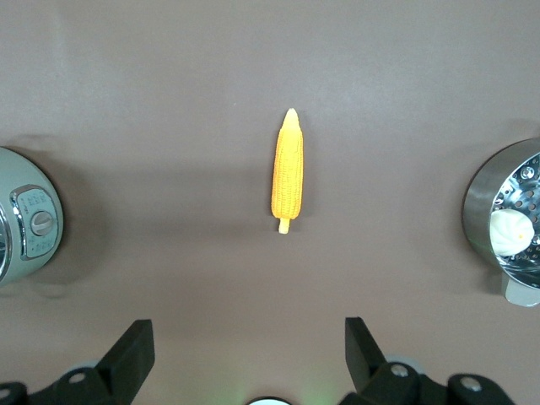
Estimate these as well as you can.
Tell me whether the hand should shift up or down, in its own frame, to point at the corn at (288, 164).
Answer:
Up.
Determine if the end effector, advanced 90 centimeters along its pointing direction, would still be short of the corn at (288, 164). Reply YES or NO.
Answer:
NO.
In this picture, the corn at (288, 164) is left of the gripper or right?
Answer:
Right.
